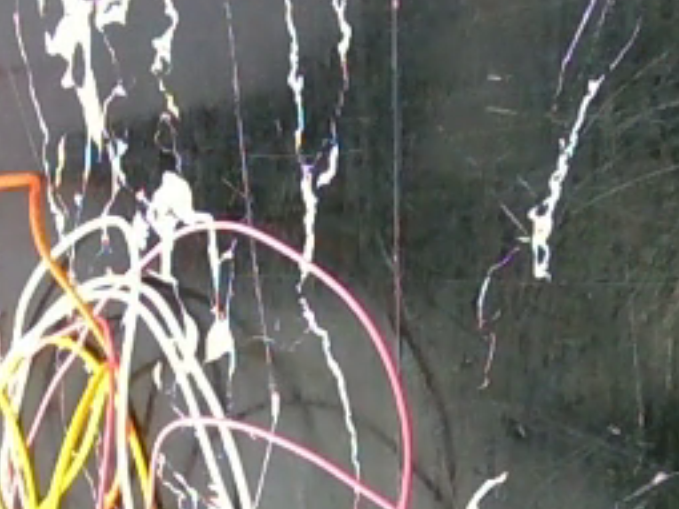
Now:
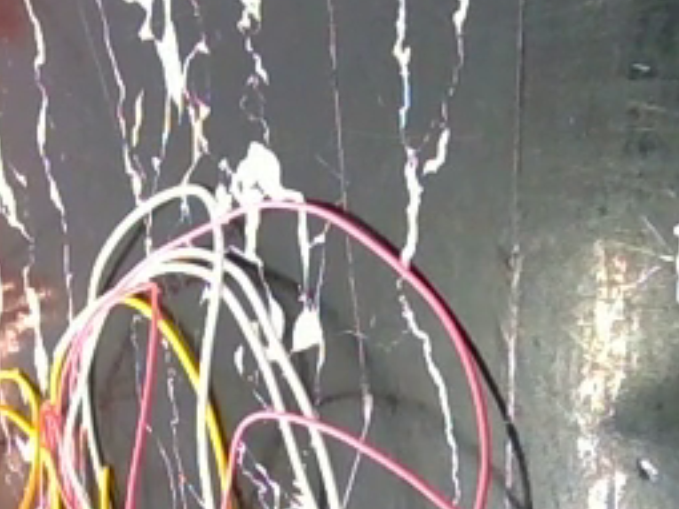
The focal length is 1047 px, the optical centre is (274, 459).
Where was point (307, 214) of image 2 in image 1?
[217, 232]
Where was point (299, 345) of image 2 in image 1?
[212, 355]
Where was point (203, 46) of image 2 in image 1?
[120, 90]
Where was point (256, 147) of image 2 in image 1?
[170, 177]
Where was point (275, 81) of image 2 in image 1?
[186, 115]
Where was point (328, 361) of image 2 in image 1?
[239, 366]
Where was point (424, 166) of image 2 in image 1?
[318, 179]
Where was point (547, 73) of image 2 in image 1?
[418, 89]
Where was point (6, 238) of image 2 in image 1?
out of view
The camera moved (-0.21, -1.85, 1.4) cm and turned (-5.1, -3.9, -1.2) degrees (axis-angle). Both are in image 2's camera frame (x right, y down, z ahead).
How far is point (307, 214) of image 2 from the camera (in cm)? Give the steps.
In image 1: (217, 232)
Lens distortion: small
Corrected for the turn = (217, 232) rotated by (5.1, 3.9, 1.2) degrees = (294, 132)
Disparity in y = 132 − 214 = -82 px
Pixels from centre = 132 − 459 = -327 px
Depth = (focal length × move down − pixels from centre × move ahead) ÷ disparity = (1047 × (-1.85) − (-327) × 1.4) ÷ (-82) = (-1936.95 − (-457.8)) ÷ (-82) = -1479.15 ÷ (-82) = 18.0 cm
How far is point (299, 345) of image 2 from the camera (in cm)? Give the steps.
In image 1: (212, 355)
Lens distortion: small
Corrected for the turn = (212, 355) rotated by (5.1, 3.9, 1.2) degrees = (286, 259)
Disparity in y = 259 − 345 = -86 px
Pixels from centre = 259 − 459 = -200 px
Depth = (focal length × move down − pixels from centre × move ahead) ÷ disparity = (1047 × (-1.85) − (-200) × 1.4) ÷ (-86) = (-1936.95 − (-280)) ÷ (-86) = -1656.95 ÷ (-86) = 19.3 cm
